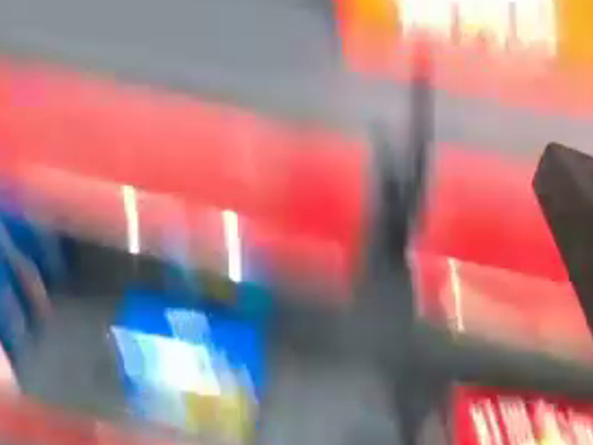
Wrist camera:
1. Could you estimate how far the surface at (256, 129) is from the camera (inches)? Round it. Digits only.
9
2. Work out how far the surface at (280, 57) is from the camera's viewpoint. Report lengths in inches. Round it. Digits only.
9
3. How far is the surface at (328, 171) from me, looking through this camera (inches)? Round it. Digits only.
9
